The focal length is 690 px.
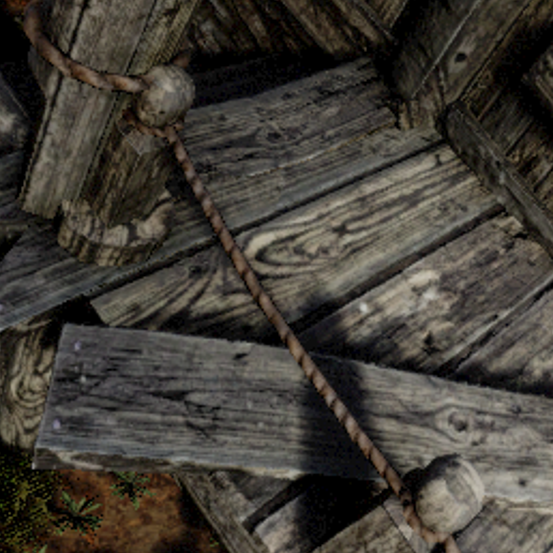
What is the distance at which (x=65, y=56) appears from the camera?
2.18 m

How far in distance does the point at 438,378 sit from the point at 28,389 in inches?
81.3

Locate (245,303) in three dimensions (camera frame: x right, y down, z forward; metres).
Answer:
(-0.12, 0.11, 2.88)

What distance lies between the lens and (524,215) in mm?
3748

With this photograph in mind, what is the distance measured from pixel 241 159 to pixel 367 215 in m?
0.68

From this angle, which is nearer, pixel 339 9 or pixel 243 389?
pixel 243 389

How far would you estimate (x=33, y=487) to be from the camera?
439 cm

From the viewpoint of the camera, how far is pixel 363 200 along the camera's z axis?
3.44 metres

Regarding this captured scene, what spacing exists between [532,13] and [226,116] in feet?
5.39

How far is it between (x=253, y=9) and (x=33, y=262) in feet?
8.97

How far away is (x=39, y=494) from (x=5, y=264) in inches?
90.9

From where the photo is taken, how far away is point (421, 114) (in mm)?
3879

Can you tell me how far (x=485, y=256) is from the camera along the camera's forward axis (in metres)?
3.54

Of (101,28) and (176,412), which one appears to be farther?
(176,412)

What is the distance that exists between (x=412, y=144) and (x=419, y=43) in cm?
54

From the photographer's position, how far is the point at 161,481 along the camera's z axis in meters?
4.75

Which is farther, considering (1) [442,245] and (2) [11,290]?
(1) [442,245]

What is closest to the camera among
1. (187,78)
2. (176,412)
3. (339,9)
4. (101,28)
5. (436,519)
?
(436,519)

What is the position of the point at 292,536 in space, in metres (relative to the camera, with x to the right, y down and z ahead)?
(0.07, 0.93, 2.45)

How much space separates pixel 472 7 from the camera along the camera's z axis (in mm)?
3412

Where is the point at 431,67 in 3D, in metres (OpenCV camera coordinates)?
(0.86, -1.14, 3.67)

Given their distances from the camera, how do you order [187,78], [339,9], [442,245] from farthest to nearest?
[339,9], [442,245], [187,78]

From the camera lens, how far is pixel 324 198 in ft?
11.0
